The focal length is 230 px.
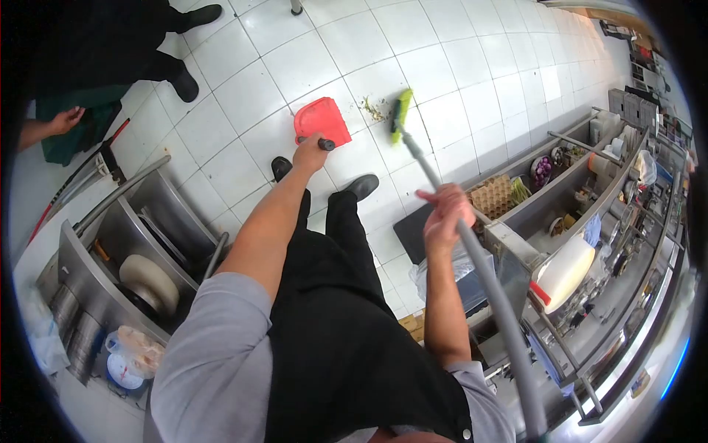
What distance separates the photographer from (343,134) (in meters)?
1.11

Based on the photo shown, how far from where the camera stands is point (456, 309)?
0.39 meters

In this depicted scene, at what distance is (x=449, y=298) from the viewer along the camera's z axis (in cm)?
38.3

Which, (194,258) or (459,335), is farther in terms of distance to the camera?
(194,258)

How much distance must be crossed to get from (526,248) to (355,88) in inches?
42.01

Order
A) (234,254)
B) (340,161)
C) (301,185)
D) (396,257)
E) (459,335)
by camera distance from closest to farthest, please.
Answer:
1. (234,254)
2. (459,335)
3. (301,185)
4. (340,161)
5. (396,257)

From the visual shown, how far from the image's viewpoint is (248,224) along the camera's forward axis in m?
0.34

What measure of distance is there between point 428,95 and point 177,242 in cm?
166.4

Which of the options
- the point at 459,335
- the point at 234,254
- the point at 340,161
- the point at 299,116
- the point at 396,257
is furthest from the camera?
the point at 396,257

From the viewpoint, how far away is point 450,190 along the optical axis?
35.7 cm

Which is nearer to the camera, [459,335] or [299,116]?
[459,335]

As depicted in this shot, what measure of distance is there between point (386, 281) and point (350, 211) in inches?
32.21

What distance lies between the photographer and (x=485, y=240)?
0.93 meters

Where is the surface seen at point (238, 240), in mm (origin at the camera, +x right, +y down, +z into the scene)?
(-182, 26, 314)

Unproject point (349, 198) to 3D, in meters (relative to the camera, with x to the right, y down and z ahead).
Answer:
(-0.043, -0.134, 1.219)

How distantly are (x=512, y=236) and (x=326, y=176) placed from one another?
3.230 feet

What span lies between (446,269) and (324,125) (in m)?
0.94

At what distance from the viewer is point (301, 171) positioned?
1.642ft

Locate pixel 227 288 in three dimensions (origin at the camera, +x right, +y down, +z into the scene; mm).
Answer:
(-147, 74, 219)

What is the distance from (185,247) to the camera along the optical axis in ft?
3.35

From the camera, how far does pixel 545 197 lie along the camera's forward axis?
0.97m

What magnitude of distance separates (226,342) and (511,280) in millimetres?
1124
